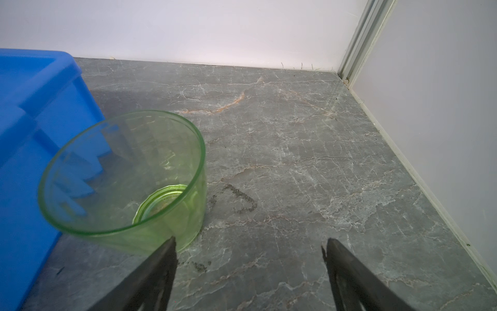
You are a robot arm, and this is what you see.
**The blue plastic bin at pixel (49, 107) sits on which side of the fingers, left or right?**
left

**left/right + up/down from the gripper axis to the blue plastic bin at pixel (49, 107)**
0.150 meters left / 0.055 meters up

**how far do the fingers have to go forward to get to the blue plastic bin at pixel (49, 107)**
roughly 0.071 meters

